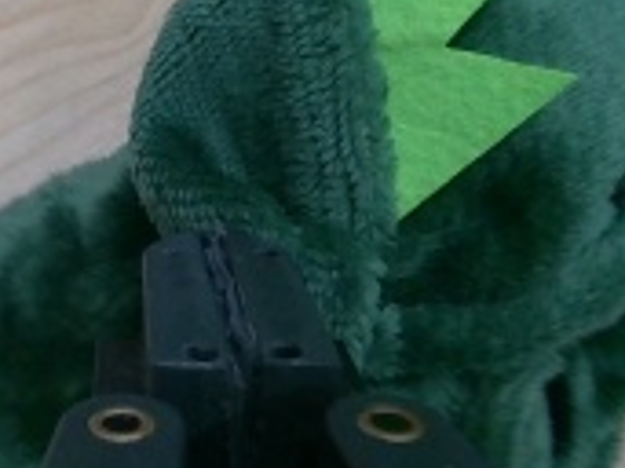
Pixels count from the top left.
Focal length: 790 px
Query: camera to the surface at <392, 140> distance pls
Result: The surface at <392, 140> sits about 0.117 m away.
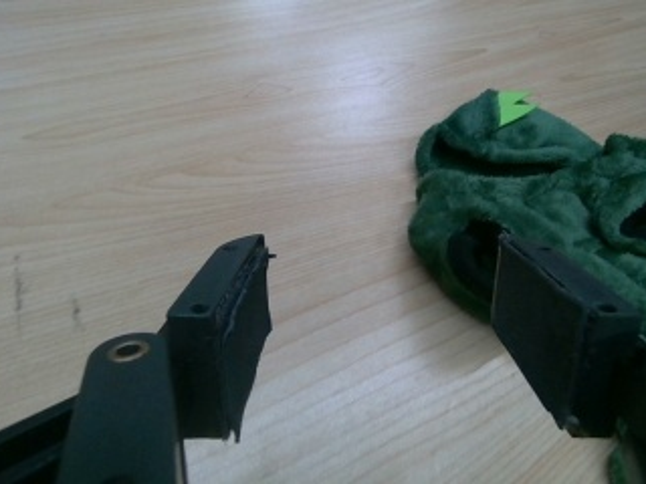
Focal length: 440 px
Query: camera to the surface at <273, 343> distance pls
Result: The surface at <273, 343> sits about 0.183 m away.
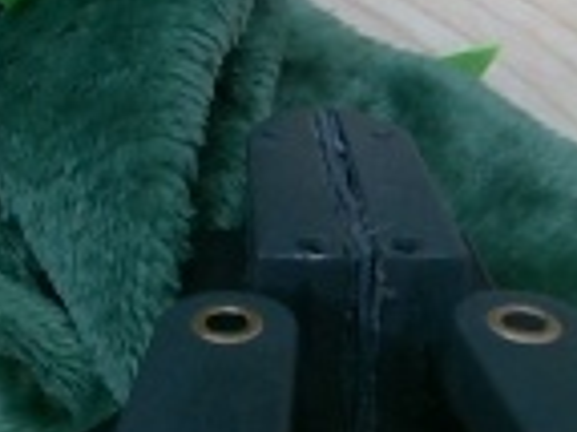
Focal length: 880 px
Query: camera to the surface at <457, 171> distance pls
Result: The surface at <457, 171> sits about 0.120 m away.
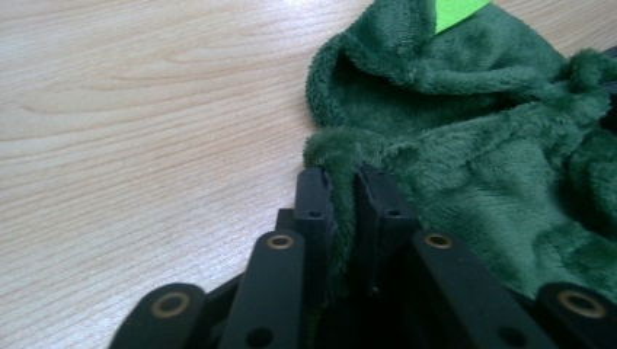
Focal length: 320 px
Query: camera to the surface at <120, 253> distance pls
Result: The surface at <120, 253> sits about 0.097 m away.
